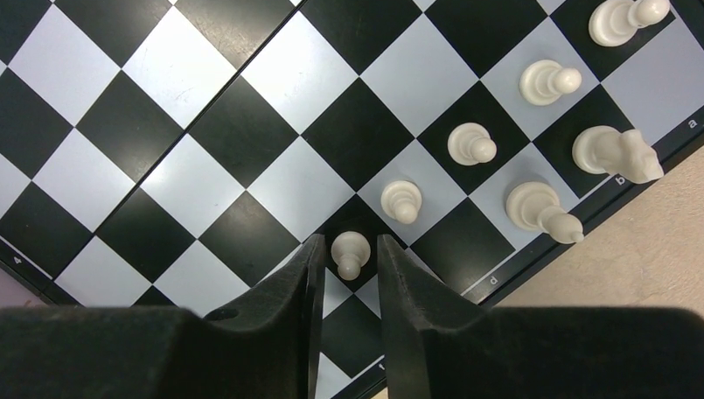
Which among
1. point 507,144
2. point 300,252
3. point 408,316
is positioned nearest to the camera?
point 408,316

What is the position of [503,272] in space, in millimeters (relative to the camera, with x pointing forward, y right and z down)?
(159, 64, 31)

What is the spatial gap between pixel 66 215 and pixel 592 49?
0.717ft

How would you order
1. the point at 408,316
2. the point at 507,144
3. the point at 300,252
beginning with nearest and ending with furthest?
the point at 408,316 → the point at 300,252 → the point at 507,144

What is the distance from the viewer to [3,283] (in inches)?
6.57

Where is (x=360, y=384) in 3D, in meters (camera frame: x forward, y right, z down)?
(0.176, 0.004, 0.087)

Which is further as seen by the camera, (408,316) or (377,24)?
(377,24)

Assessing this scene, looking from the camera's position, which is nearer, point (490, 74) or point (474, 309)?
point (474, 309)

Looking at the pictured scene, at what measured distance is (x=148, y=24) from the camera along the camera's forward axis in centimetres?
13.9

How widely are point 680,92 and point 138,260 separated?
226 mm

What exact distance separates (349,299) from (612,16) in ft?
0.470

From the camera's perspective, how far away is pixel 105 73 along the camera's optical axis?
0.474 feet

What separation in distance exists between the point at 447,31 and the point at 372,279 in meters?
0.101

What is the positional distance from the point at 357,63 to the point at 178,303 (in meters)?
0.128

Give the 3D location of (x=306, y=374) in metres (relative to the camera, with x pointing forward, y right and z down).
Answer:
(0.102, -0.012, 0.047)

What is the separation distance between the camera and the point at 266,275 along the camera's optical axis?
0.536ft

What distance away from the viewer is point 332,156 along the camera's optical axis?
0.489 feet

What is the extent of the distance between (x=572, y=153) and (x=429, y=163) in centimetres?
5.4

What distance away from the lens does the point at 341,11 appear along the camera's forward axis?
136mm

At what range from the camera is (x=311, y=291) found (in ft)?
0.361

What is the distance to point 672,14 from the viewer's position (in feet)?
0.433

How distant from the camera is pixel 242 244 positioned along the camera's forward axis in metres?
0.160

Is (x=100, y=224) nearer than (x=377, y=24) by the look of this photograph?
No
